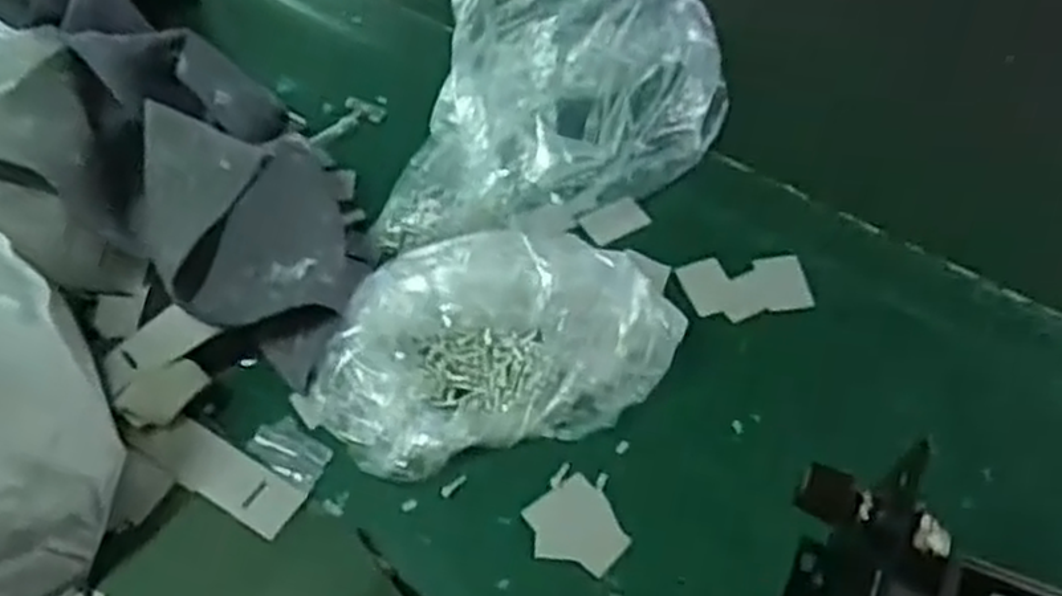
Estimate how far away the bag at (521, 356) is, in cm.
46.5
